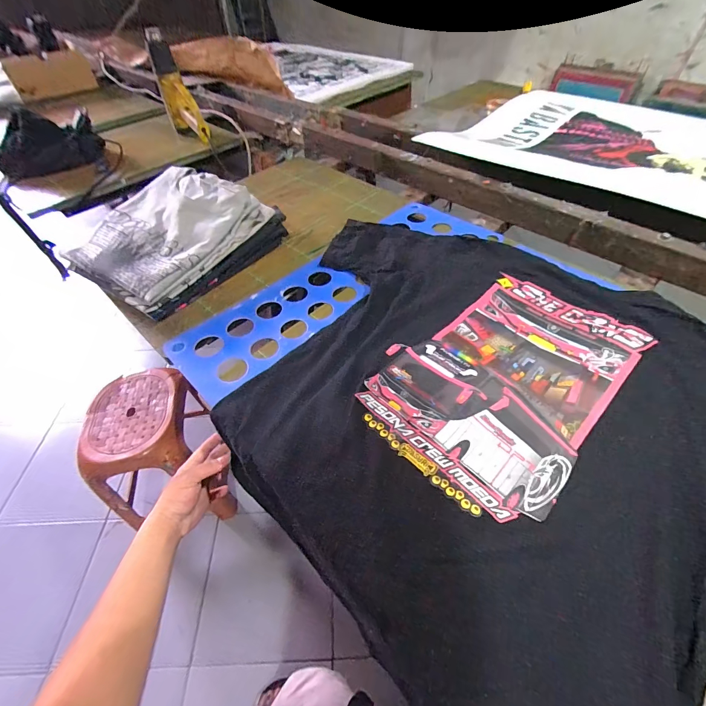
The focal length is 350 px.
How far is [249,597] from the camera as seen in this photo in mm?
1103

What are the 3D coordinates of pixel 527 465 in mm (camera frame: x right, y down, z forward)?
(188, 121, 377)

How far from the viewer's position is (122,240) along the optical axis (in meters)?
0.562

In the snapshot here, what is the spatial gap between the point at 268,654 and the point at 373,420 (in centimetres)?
104.1

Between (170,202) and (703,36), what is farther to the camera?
(703,36)

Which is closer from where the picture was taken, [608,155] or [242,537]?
[608,155]

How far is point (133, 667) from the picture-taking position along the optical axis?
0.312m

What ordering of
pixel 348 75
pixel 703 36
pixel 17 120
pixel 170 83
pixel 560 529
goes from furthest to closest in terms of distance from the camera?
pixel 703 36
pixel 348 75
pixel 170 83
pixel 17 120
pixel 560 529

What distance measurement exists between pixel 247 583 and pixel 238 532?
153mm

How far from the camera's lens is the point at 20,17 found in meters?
1.277

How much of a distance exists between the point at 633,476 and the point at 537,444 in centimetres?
9.1

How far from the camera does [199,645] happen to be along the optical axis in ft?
3.307

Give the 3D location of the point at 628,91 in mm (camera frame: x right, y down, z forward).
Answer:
(1588, -1504, 2014)

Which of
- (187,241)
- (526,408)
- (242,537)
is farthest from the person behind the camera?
(242,537)

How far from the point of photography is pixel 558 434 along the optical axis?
15.70 inches

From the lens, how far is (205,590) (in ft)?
3.541

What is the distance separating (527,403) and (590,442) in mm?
75

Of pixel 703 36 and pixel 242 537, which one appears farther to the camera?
pixel 703 36

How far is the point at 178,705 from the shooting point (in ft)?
3.007

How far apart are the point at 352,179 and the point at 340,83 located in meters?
0.775

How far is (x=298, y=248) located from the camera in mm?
679

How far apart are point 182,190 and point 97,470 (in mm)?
714

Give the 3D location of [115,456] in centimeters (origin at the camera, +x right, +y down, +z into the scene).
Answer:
(-59.2, 25.8, 87.2)
